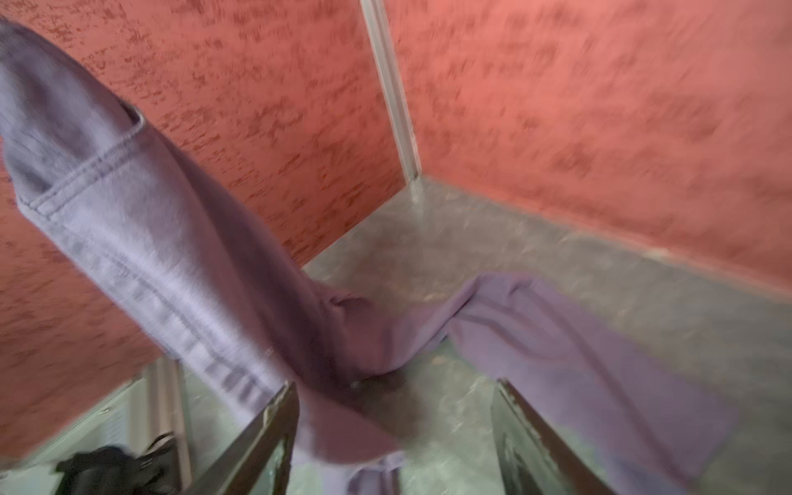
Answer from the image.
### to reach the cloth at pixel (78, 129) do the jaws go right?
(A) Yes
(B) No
B

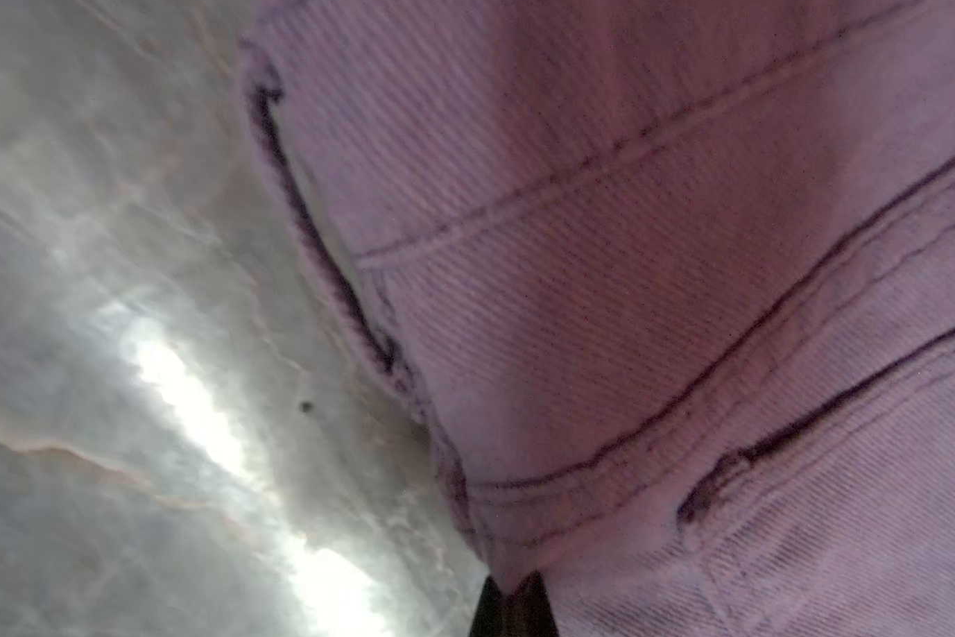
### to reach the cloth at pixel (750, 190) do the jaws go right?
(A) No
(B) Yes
B

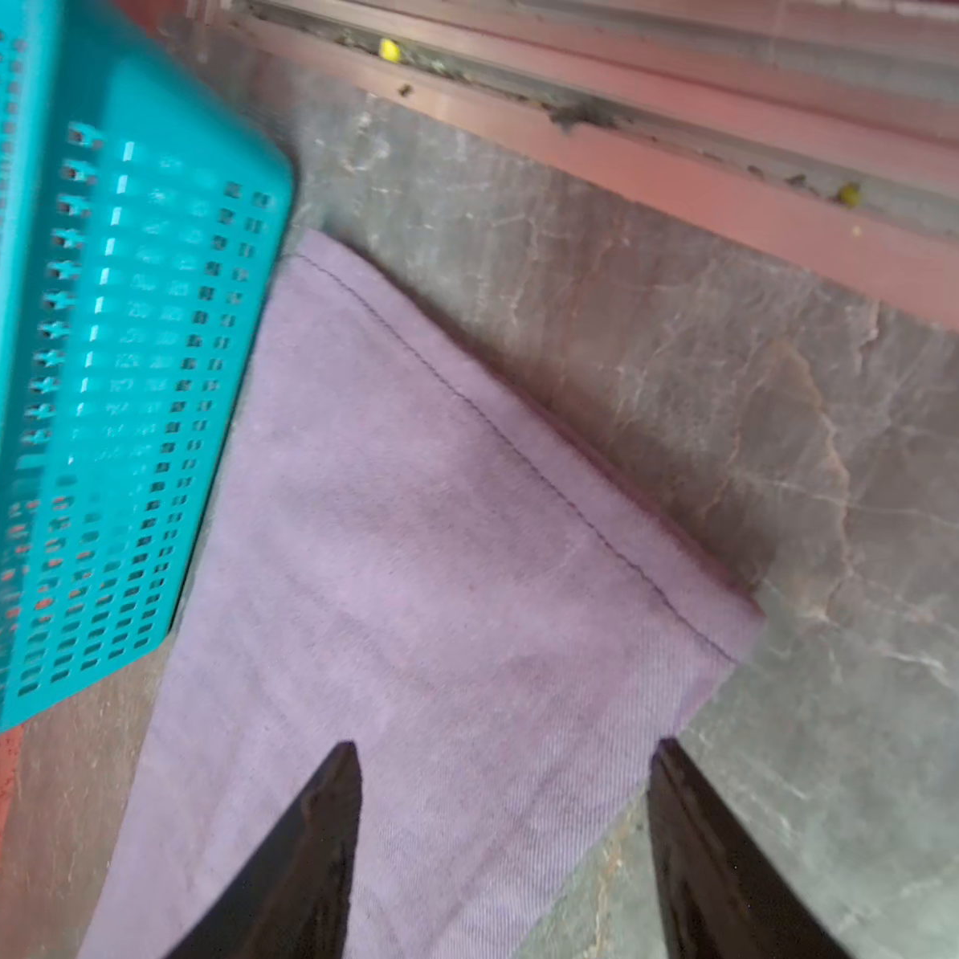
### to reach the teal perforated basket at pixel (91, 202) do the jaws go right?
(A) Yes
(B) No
B

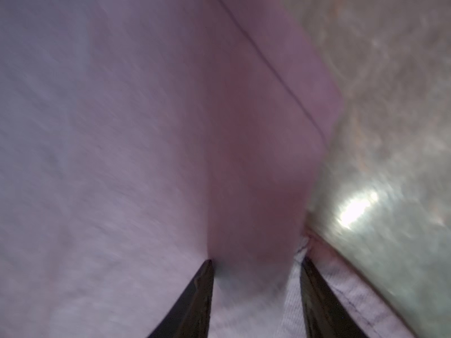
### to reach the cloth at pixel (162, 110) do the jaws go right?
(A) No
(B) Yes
A

